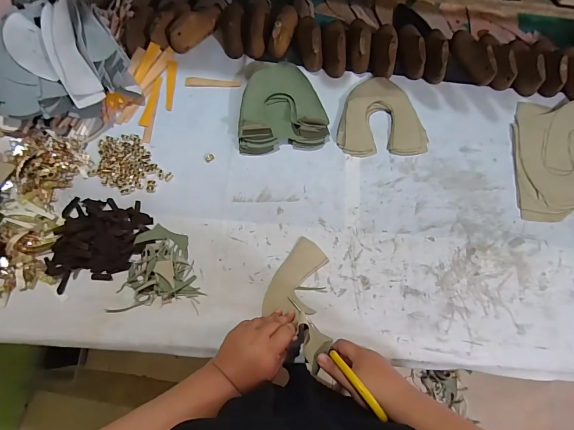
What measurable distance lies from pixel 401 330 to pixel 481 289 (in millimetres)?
165

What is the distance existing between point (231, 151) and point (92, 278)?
1.067 ft

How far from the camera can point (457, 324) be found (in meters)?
0.54

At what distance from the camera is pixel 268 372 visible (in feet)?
1.41

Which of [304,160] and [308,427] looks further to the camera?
[304,160]

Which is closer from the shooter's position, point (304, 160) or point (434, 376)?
point (304, 160)

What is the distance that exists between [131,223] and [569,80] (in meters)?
0.91

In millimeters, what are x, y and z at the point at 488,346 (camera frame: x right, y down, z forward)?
(330, 214, 534)

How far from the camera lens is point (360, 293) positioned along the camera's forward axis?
556 mm

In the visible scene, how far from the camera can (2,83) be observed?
0.56m

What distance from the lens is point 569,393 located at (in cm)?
117.4

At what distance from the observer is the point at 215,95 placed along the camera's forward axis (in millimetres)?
667

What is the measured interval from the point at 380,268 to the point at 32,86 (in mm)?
694

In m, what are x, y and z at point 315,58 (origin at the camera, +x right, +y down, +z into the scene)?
(0.058, -0.318, 0.663)

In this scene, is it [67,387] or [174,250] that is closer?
[174,250]

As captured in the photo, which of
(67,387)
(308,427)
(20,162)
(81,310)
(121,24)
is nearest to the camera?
(308,427)

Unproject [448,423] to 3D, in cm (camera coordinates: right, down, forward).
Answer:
(17.5, 22.8, 35.5)

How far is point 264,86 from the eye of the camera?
25.06 inches

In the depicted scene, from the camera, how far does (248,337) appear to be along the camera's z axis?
0.44 metres

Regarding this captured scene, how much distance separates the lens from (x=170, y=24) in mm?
659

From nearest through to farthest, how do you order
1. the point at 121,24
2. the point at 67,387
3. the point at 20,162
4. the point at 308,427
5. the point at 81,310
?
the point at 308,427 < the point at 81,310 < the point at 20,162 < the point at 121,24 < the point at 67,387

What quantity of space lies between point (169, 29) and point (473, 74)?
25.27 inches

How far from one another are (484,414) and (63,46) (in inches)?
62.78
